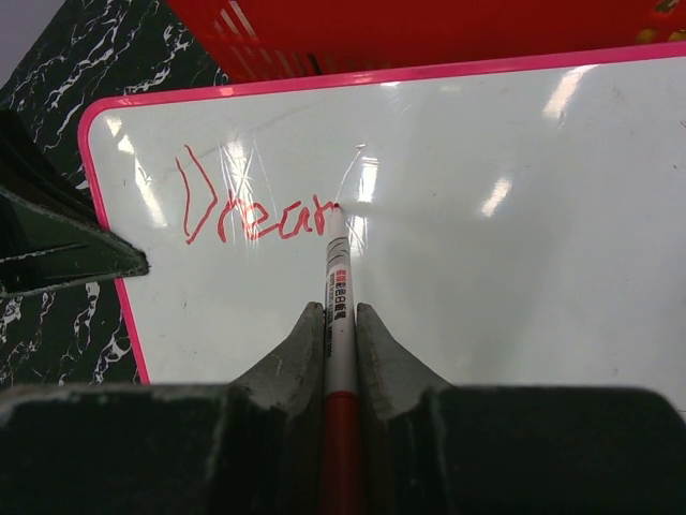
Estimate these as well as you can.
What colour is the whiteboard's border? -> The whiteboard's border is pink.
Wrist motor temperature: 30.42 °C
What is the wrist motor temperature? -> 30.42 °C
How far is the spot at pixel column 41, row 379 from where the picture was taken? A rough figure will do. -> 16 in.
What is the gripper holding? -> a marker pen
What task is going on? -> writing on a whiteboard
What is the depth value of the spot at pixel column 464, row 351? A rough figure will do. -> About 9 in from the camera.
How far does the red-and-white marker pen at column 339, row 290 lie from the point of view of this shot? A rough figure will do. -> Close to 6 in.
